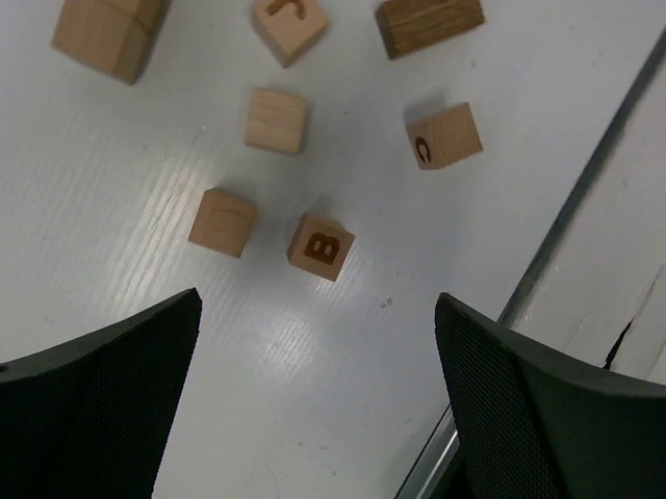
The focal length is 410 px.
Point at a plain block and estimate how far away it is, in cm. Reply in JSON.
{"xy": [225, 220], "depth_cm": 22.2}
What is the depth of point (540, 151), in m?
0.277
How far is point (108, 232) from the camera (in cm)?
24.0
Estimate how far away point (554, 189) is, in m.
0.284
